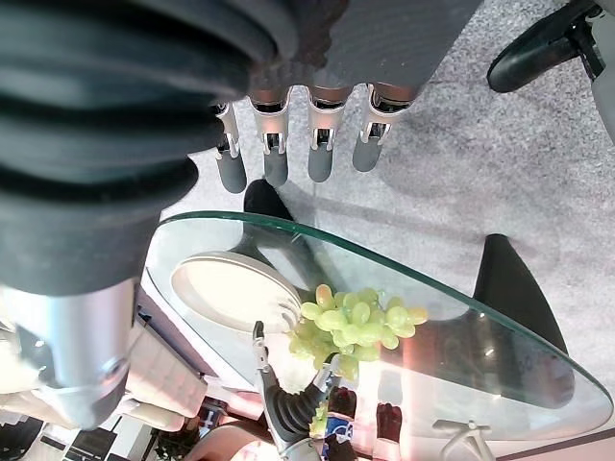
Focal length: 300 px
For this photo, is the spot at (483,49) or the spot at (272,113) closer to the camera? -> the spot at (272,113)
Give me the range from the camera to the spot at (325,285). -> 0.380 metres
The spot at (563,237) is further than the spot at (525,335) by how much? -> 0.332 metres
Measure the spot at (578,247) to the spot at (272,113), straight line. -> 0.900 metres
